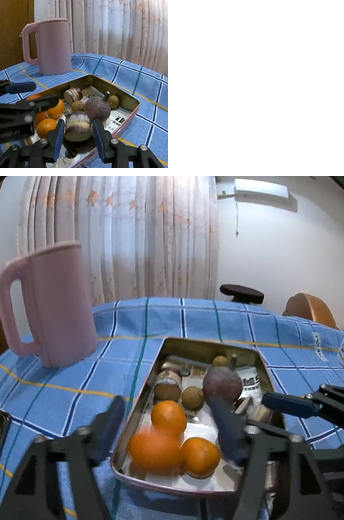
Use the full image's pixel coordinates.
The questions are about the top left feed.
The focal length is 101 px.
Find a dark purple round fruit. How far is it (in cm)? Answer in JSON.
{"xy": [97, 108], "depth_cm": 15.9}
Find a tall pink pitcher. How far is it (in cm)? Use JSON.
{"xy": [50, 47], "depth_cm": 31.5}
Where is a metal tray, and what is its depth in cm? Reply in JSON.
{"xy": [124, 93], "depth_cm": 19.3}
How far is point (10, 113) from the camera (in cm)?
7.8
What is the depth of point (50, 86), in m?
0.289
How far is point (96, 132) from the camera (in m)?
0.095
